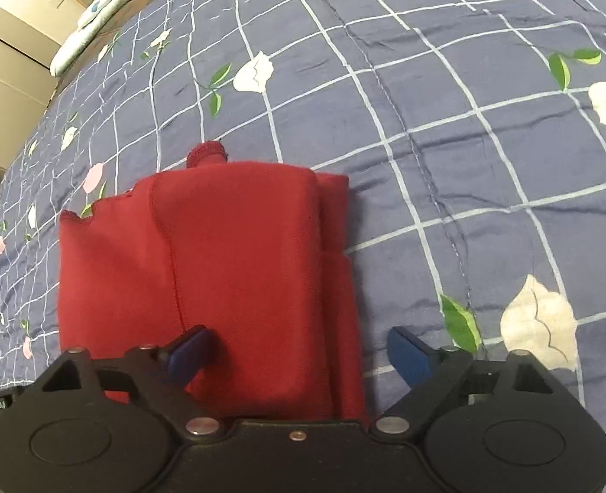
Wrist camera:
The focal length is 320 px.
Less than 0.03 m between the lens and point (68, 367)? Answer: no
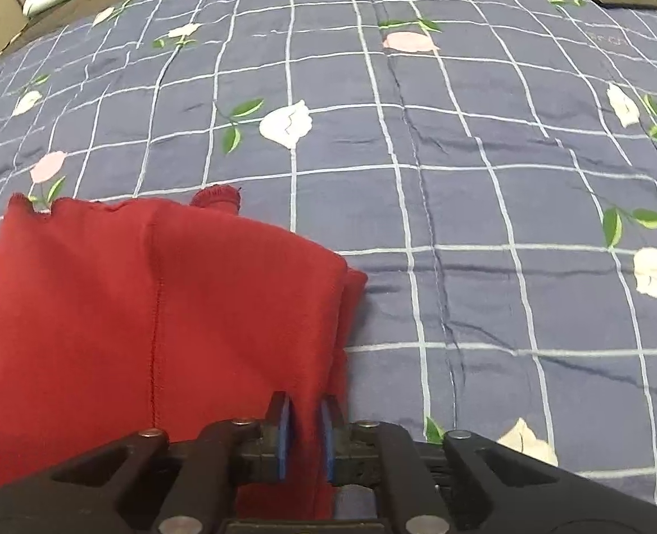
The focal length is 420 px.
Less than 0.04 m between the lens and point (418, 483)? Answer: no
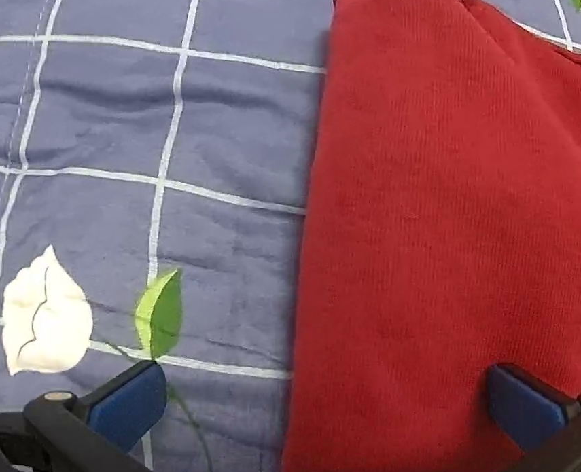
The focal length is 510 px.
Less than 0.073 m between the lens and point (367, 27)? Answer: no
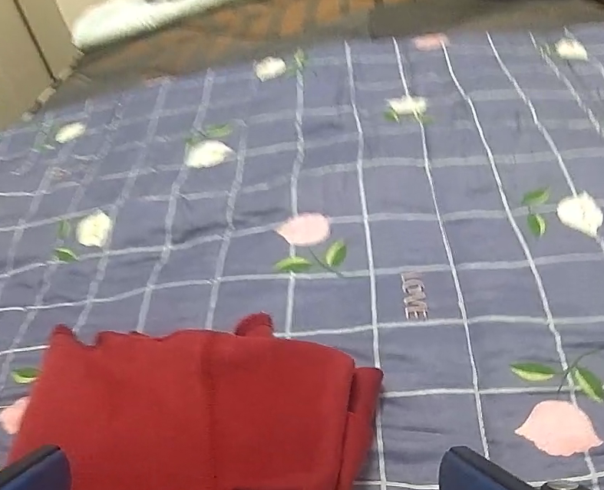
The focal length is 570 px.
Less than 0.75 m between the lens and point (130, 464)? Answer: yes
